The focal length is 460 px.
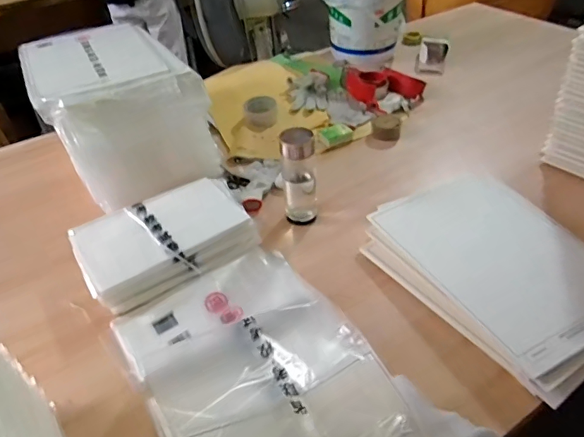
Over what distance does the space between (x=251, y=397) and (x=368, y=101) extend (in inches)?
36.30

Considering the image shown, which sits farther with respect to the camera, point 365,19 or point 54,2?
point 54,2

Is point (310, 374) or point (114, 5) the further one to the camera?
point (114, 5)

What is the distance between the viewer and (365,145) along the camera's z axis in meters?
1.125

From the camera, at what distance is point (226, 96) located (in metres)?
1.226

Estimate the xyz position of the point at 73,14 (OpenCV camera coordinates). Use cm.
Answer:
(-111.2, -103.8, 232.5)

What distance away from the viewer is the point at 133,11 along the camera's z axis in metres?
2.287

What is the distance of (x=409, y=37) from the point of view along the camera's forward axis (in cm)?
150.8

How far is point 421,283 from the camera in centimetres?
74.8

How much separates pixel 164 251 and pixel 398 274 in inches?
15.87

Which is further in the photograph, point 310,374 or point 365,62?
point 365,62

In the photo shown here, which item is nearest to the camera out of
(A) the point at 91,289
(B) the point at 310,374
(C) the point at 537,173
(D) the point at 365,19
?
(B) the point at 310,374

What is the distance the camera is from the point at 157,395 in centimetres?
53.2

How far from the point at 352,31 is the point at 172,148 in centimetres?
74.0

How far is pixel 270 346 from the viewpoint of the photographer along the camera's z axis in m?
0.602

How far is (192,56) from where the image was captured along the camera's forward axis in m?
2.609

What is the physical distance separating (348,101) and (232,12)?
0.539 metres

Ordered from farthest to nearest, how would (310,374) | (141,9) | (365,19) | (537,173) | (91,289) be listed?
1. (141,9)
2. (365,19)
3. (537,173)
4. (91,289)
5. (310,374)

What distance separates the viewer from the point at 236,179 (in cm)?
102.4

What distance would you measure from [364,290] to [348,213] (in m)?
0.188

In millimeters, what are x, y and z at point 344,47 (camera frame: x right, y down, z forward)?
(164, -538, 1441)

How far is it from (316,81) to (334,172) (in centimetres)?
32.3

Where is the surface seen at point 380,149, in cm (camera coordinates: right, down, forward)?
(21.7, -16.9, 112.8)
